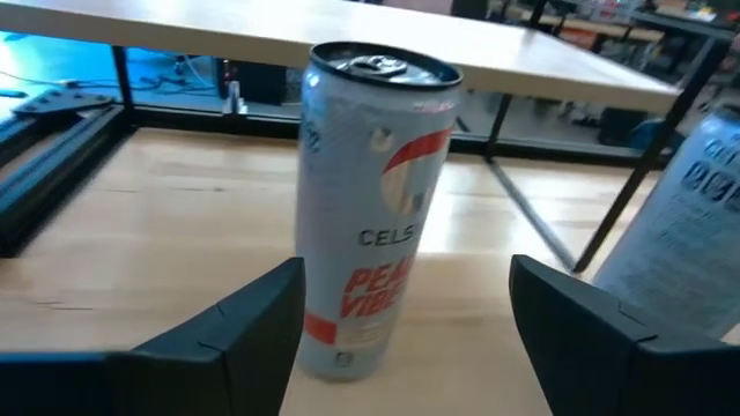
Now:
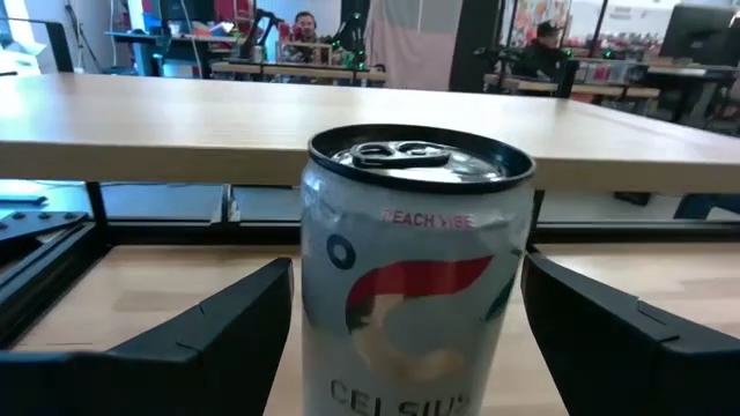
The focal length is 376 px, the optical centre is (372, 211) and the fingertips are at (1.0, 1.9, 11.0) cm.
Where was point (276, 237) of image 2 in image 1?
[273, 132]
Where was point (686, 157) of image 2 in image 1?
[581, 77]
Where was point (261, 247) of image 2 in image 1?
[261, 138]
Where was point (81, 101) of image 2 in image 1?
out of view
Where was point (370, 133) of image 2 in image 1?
[353, 49]
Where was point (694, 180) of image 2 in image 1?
[583, 95]
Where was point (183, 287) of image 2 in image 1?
[201, 162]
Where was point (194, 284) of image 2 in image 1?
[210, 161]
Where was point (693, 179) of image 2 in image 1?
[582, 94]
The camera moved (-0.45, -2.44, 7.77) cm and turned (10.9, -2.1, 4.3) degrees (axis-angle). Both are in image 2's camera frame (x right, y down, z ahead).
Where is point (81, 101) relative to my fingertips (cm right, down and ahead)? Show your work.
In image 1: out of view, so can't triangulate
Depth by eye ~ 16.9 cm
Right of the camera ~ -13.3 cm
Down from the camera ~ -5.0 cm
From the fingertips = (right, down, depth) - fingertips = (-13.3, -5.0, 16.9) - (1.0, 1.9, 11.0) = (-14.3, -6.9, 5.9) cm
Between the fingers? no
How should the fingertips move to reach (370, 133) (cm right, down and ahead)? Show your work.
In image 1: (353, 49)
Lens distortion: small, but the parallax is too slight for a reliable depth
Depth by eye ~ 11.6 cm
Right of the camera = (x - centre x) * depth / focal length = (370 - 372) * 11.6 / 376 = -0.1 cm
Down from the camera = (y - centre y) * depth / focal length = (133 - 211) * 11.6 / 376 = -2.4 cm
From the fingertips = (right, down, depth) - fingertips = (-0.1, -2.4, 11.6) - (1.0, 1.9, 11.0) = (-1.1, -4.3, 0.6) cm
Between the fingers? no
